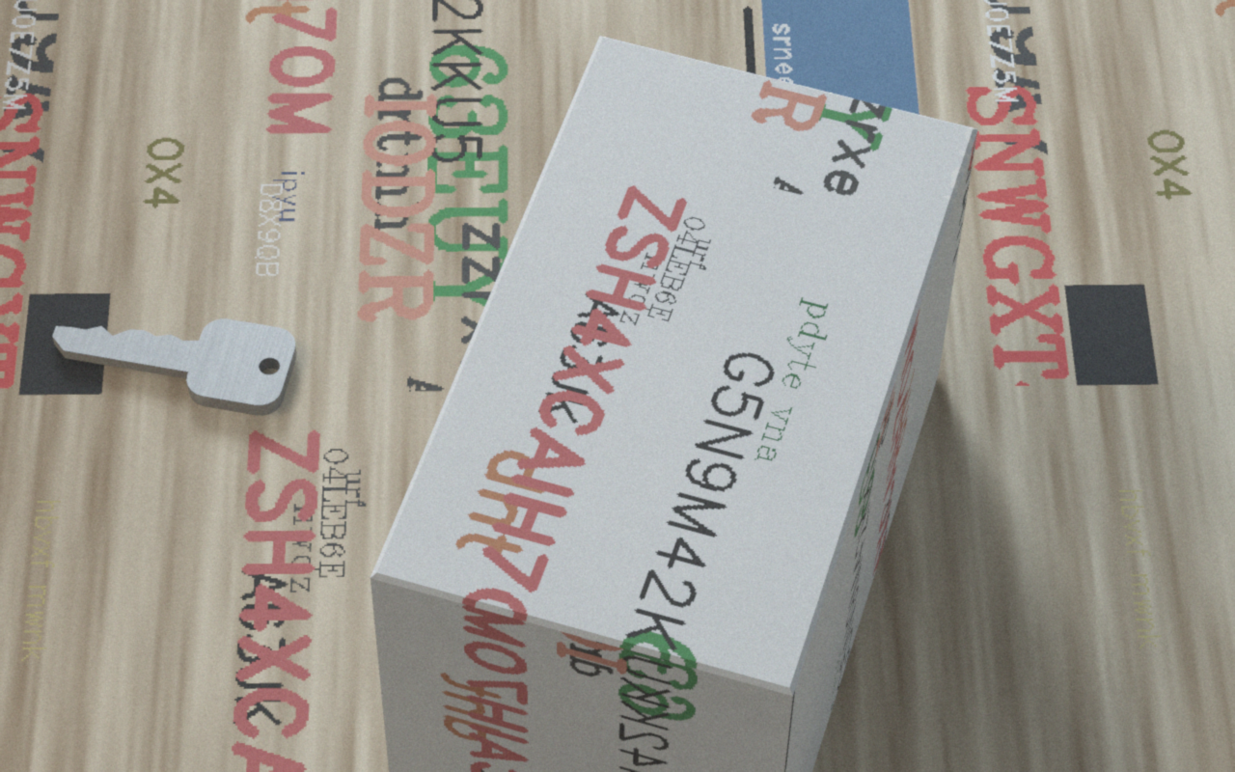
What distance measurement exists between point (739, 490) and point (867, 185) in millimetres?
65

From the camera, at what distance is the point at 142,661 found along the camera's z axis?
573mm

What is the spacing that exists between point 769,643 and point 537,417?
0.179 ft

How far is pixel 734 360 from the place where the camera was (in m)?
0.522

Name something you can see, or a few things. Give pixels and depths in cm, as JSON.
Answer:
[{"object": "box", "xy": [673, 431], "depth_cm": 51.4}]

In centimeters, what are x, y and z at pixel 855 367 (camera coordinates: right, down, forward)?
(3.8, -0.3, 52.1)

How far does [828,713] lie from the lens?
1.845ft

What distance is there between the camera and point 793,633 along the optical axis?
493mm

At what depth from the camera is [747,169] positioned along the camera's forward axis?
545mm

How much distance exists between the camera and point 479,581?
49.7cm

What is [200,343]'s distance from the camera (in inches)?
23.95

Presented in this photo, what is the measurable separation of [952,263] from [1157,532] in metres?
0.064

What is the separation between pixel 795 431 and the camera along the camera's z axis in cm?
51.4

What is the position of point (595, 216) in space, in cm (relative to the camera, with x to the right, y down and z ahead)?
(-0.4, -2.8, 53.8)

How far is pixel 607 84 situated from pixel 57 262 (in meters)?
0.129

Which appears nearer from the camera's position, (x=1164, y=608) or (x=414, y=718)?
(x=414, y=718)

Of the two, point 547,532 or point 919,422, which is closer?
point 547,532

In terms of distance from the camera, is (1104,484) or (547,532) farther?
(1104,484)
